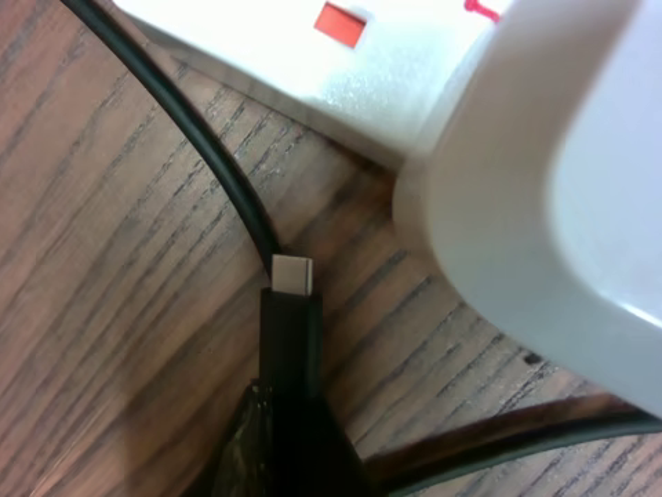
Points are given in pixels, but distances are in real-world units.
The direct distance between the spot at pixel (421, 337) and the spot at pixel (18, 126) works out to 99mm.
The distance separating the spot at pixel (18, 60) and the spot at pixel (382, 210) is roughly 85mm.
The spot at pixel (629, 57) has a depth from the camera of 39mm.
The 3D distance between the spot at pixel (106, 24) and the spot at pixel (11, 130) comes to 31mm.
The camera sees the spot at pixel (18, 60) at a depth of 91mm.
The range from the camera to the spot at pixel (382, 210) is 96mm.
The depth of the spot at pixel (18, 126) is 92mm.
The depth of the spot at pixel (421, 337) is 100mm.
